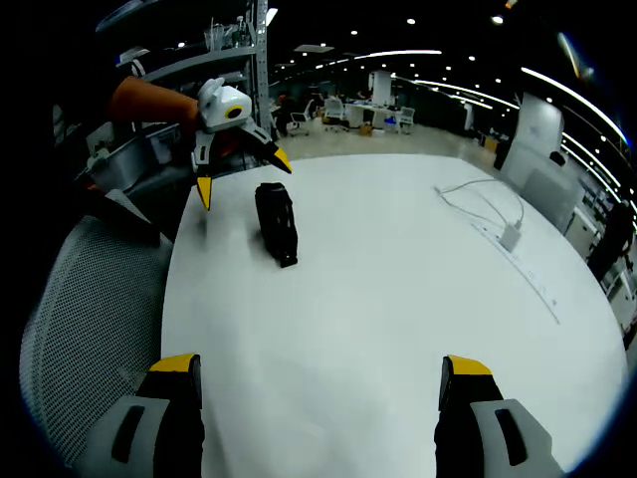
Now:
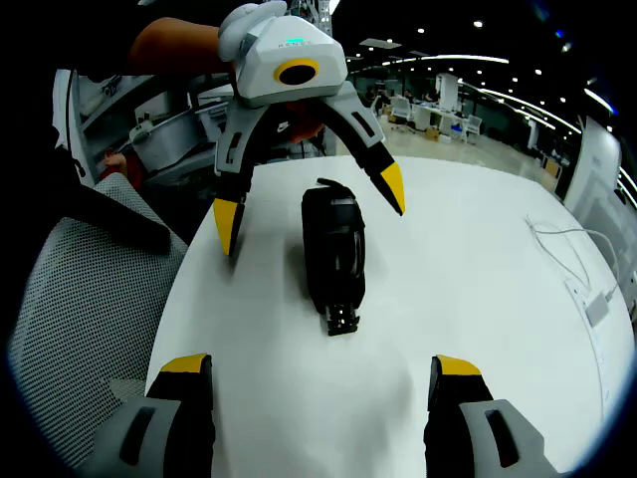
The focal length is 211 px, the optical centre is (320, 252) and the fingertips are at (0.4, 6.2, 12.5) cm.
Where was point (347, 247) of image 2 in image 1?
[282, 212]
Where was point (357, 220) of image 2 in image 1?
[286, 198]
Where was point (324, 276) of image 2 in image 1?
[274, 230]
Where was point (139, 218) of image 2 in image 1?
[138, 218]
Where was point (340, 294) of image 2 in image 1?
[285, 240]
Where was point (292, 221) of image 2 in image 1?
[248, 212]
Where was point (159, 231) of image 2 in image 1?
[152, 229]
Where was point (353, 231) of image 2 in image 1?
[285, 204]
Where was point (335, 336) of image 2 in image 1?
[285, 267]
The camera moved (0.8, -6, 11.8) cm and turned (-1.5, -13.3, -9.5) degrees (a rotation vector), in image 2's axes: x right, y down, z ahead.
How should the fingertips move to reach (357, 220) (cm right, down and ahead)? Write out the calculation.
In image 1: (286, 198)
Lens distortion: too large to triangulate
Depth ~ 14.6 cm
Right of the camera = (x - centre x) * depth / focal length = (357 - 320) * 14.6 / 211 = 2.6 cm
Down from the camera = (y - centre y) * depth / focal length = (220 - 252) * 14.6 / 211 = -2.2 cm
Offset = (right, down, depth) - fingertips = (2.6, -2.2, 14.6) - (0.4, 6.2, 12.5) = (2.2, -8.4, 2.1) cm
Is that point where the fingertips would close? no
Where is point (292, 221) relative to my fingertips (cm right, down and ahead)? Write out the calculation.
In image 1: (248, 212)
Lens distortion: too large to triangulate
Depth ~ 26.9 cm
Right of the camera = (x - centre x) * depth / focal length = (292 - 320) * 26.9 / 211 = -3.6 cm
Down from the camera = (y - centre y) * depth / focal length = (221 - 252) * 26.9 / 211 = -4.0 cm
Offset = (right, down, depth) - fingertips = (-3.6, -4.0, 26.9) - (0.4, 6.2, 12.5) = (-4.0, -10.2, 14.4) cm
Is that point where the fingertips would close? no
